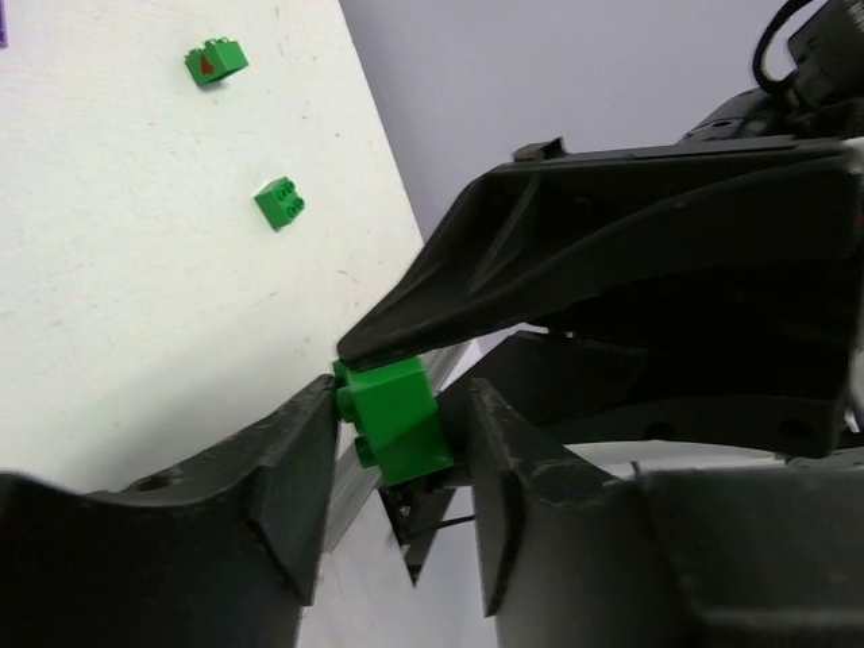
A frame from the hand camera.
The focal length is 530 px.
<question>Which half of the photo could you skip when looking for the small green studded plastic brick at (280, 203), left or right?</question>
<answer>right</answer>
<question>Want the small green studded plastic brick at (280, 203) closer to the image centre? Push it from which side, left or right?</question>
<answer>left</answer>
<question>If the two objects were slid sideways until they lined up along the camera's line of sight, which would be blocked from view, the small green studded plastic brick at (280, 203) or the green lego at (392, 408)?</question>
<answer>the small green studded plastic brick</answer>
